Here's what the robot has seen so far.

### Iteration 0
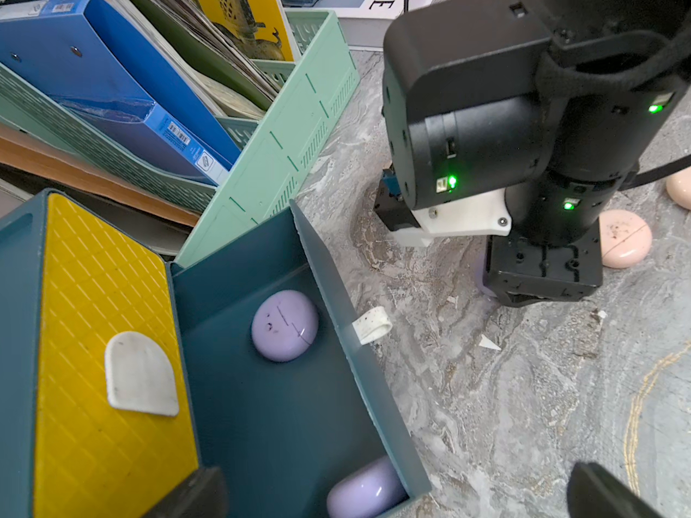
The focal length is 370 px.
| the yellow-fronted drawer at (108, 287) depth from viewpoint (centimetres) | 19.5 |

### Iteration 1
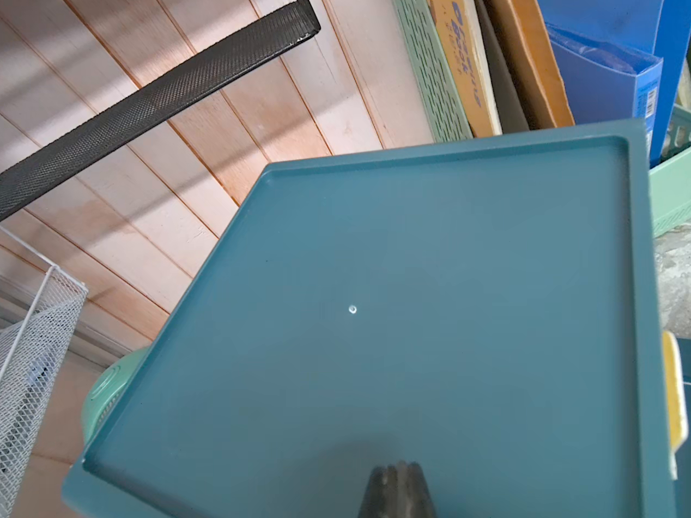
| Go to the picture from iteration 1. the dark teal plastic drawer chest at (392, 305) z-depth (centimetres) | 13.6 |

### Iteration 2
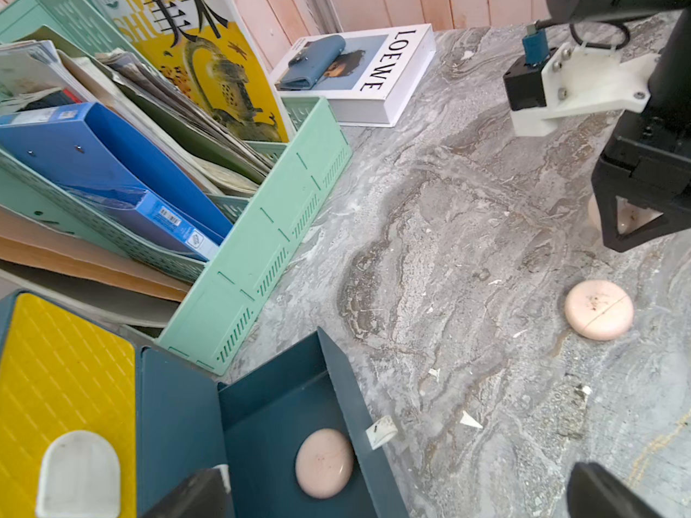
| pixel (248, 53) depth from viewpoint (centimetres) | 44.0 |
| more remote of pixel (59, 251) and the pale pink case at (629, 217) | pixel (59, 251) |
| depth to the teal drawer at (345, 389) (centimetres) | 29.6 |
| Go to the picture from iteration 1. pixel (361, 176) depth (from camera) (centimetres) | 19.2 |
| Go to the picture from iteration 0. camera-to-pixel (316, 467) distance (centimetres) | 22.6 |
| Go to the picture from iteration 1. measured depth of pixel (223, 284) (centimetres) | 19.1 |
